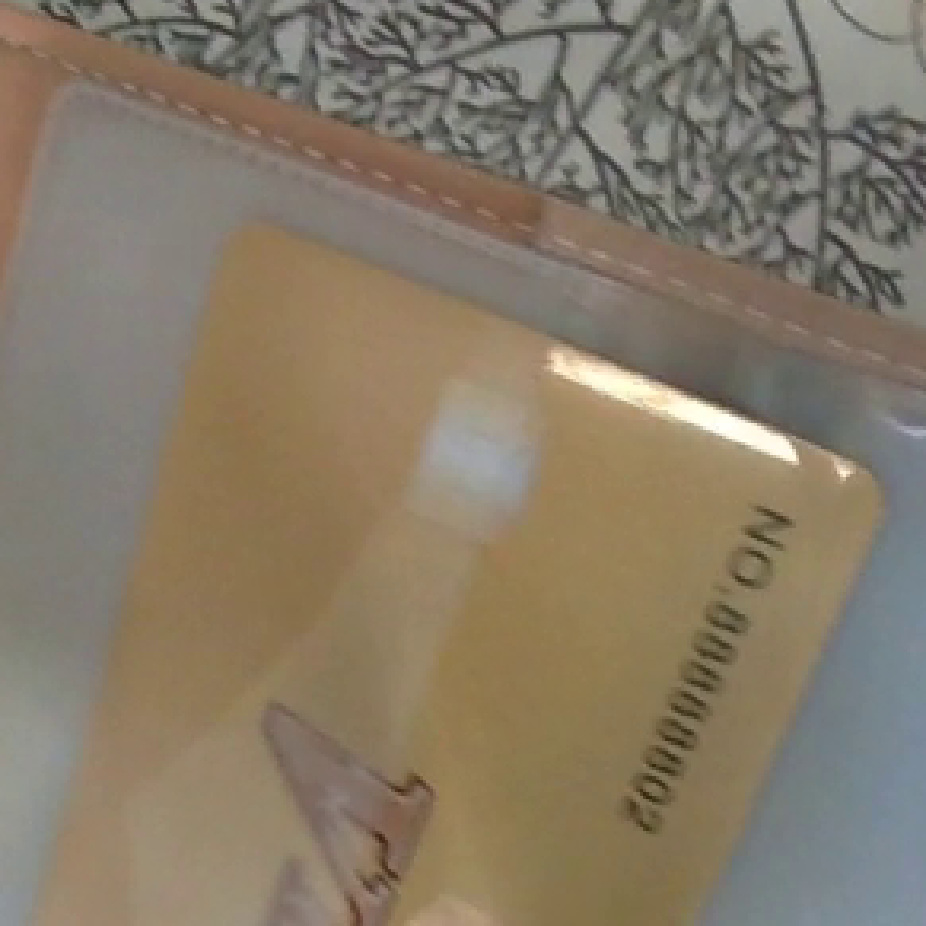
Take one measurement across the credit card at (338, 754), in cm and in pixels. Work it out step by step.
Physical size ≈ 5.7 cm
Opposite edges: (108, 660), (697, 901)
Apparent size = sqrt((697 - 108)^2 + (901 - 660)^2) = 636 px
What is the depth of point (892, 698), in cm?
9.1
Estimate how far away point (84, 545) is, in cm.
11.4
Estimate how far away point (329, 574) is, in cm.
10.4
